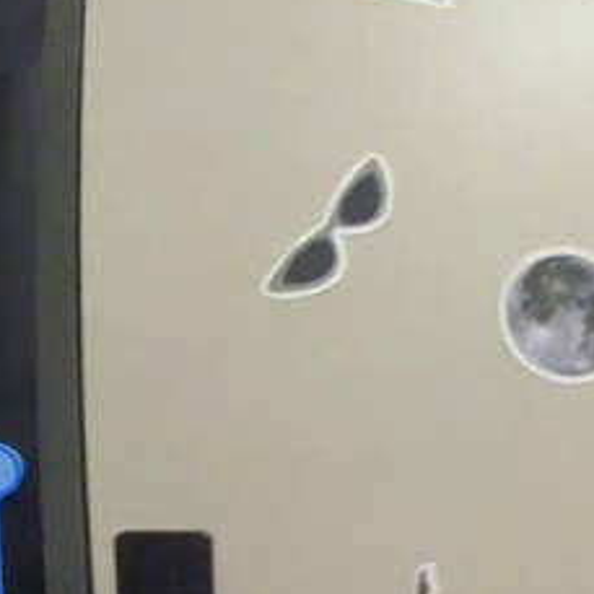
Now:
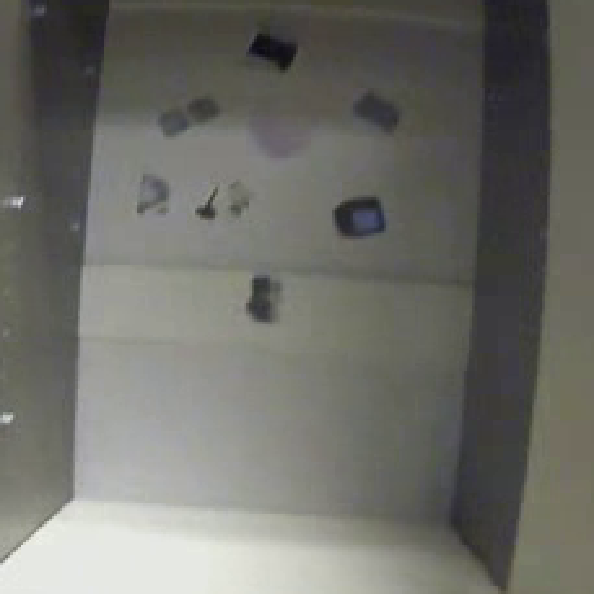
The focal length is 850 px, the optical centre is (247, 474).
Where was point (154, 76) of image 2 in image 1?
hidden
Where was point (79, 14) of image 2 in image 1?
hidden
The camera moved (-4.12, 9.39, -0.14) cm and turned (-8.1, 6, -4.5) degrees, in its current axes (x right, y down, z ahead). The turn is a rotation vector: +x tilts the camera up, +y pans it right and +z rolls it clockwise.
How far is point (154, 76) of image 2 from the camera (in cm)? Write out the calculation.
Same point in image 1: hidden, so can't triangulate
Depth ≈ 68.3 cm
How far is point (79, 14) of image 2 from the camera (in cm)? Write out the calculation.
Same point in image 1: hidden, so can't triangulate
Depth ≈ 58.8 cm
